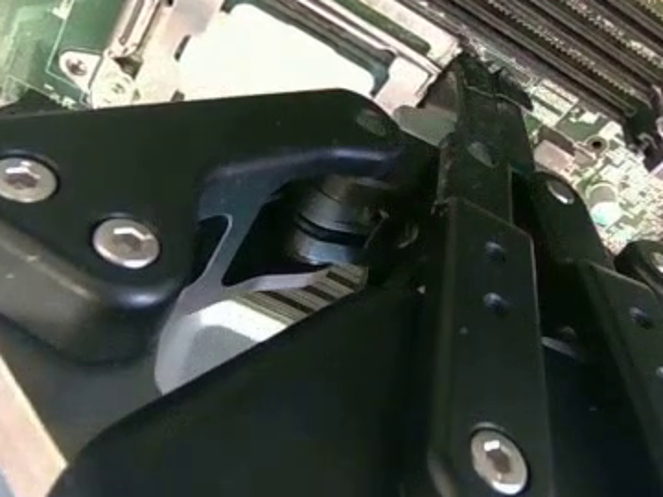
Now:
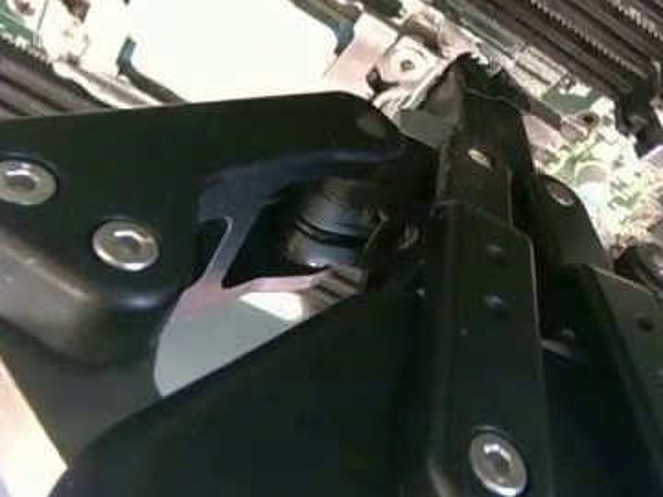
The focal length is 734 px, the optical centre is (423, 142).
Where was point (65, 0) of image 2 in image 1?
[118, 59]
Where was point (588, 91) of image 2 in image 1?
[596, 117]
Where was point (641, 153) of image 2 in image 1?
[650, 168]
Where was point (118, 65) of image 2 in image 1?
hidden
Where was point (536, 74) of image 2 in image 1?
[550, 105]
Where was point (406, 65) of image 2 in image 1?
hidden
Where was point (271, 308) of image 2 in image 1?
hidden
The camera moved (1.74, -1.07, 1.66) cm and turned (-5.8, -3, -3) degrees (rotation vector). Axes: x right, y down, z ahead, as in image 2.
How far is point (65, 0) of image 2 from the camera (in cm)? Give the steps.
Same point in image 1: (118, 59)
Lens distortion: small
Without the rotation = (118, 59) rotated by (5.8, 3, 3) degrees = (164, -30)
Disparity in x = 164 - 65 = 99 px
Pixels from centre = 164 - 423 = -259 px
Depth = (focal length × move right - pixels from centre × move ahead) / disparity = (734 × 1.74 - (-259) × 1.66) / 99 = (1277.16 - (-429.94)) / 99 = 1707.1 / 99 = 17.2 cm
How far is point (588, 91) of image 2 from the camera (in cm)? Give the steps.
Same point in image 1: (596, 117)
Lens distortion: small
Without the rotation = (596, 117) rotated by (5.8, 3, 3) degrees = (642, 52)
Disparity in x = 642 - 588 = 54 px
Pixels from centre = 642 - 423 = 219 px
Depth = (focal length × move right - pixels from centre × move ahead) / disparity = (734 × 1.74 - 219 × 1.66) / 54 = (1277.16 - 363.54) / 54 = 913.62 / 54 = 16.9 cm
